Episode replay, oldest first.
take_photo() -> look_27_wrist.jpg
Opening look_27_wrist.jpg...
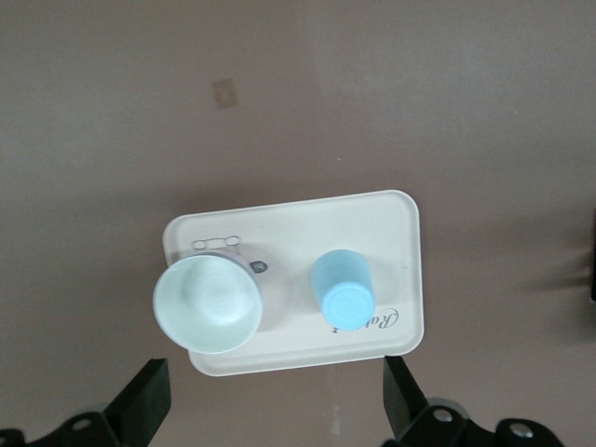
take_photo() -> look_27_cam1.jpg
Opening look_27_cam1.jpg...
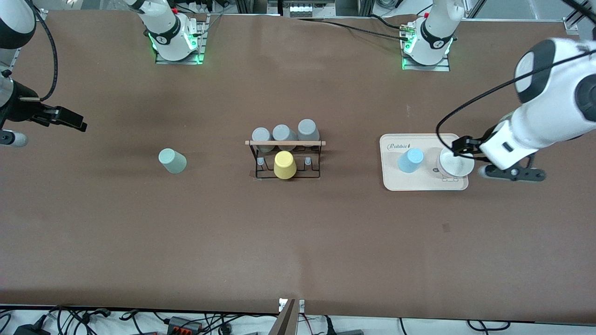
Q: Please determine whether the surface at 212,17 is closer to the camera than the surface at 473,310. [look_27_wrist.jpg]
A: yes
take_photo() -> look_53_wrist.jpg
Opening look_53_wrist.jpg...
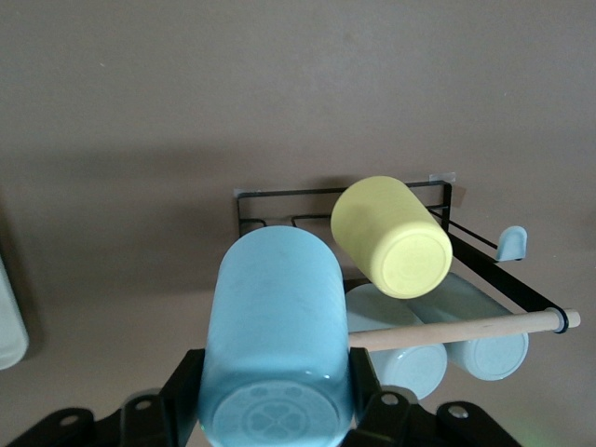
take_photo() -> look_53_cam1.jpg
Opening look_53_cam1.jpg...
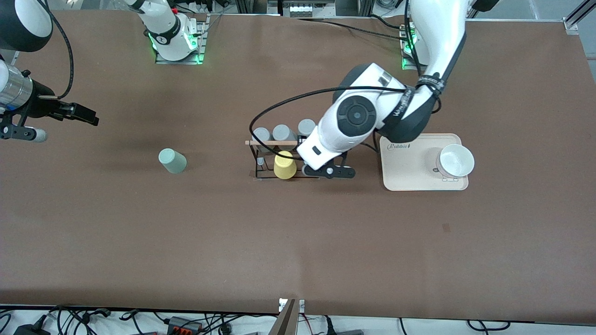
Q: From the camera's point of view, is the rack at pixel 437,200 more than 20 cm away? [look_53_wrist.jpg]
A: yes
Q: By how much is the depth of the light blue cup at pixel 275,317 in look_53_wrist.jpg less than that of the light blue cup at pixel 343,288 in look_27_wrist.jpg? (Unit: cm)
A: 23.6 cm
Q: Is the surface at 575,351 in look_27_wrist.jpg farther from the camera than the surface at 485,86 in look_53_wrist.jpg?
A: yes
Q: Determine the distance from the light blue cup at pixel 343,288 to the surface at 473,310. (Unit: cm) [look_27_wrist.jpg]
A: about 21.6 cm
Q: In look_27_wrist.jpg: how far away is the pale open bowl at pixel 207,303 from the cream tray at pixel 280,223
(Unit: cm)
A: about 13.3 cm
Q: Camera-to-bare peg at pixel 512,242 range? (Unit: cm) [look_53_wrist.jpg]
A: about 24.6 cm
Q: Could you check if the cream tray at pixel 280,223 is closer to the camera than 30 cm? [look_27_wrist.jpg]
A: no
